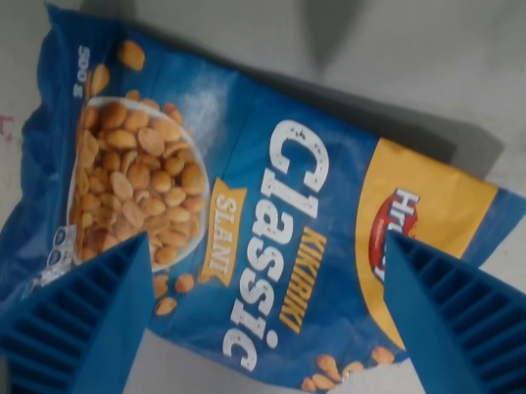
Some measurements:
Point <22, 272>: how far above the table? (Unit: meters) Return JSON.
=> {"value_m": 0.040}
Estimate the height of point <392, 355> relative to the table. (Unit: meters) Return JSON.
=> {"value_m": 0.035}
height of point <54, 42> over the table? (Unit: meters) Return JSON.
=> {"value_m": 0.031}
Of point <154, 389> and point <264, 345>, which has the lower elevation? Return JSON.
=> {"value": "point <154, 389>"}
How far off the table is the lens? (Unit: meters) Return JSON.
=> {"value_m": 0.277}
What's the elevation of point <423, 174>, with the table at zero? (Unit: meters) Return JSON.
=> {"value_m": 0.027}
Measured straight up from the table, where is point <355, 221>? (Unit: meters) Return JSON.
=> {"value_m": 0.023}
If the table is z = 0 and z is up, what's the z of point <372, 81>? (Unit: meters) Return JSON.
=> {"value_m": 0.000}
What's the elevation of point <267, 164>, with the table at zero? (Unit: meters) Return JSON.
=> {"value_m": 0.016}
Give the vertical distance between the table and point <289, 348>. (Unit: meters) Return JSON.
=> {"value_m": 0.024}
